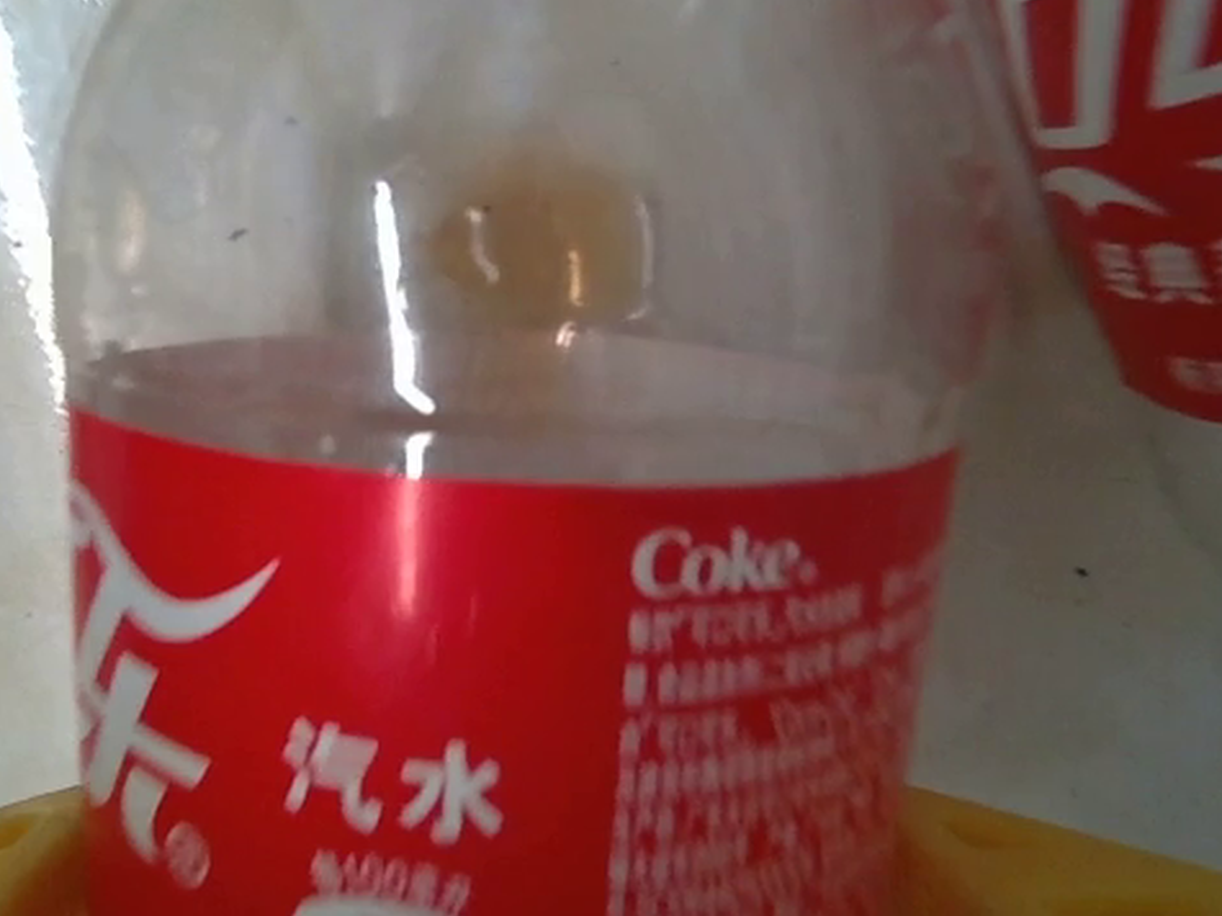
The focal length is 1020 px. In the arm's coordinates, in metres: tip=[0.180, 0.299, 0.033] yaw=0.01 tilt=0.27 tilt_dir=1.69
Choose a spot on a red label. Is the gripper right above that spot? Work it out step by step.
Red label: at (472, 765)
Where the gripper would land: (492, 729)
Error right in the picture ≈ -0.001 m
Error up in the picture ≈ 0.025 m (measured parallel to the ground, though from here the point appears below the landing spot)
Picture right, in the arm's axes = (cos(yaw), sin(yaw)) = (cos(0.01), sin(0.01)) = (1.000, 0.010)
Picture up, in the arm's axes = (-sin(yaw), cos(yaw)) = (-0.010, 1.000)
Move = error right × picture right + error up × picture up = -0.001 × (1.000, 0.010) + 0.025 × (-0.010, 1.000) = (-0.001, 0.025) m
Goal = tip + move = (0.180, 0.299) + (-0.001, 0.025) = (0.179, 0.324) m
Length of the move = √((-0.001)² + 0.025²) = 0.025 m
Lined up (within 0.02 m)? 0.025 ≥ 0.02, so no
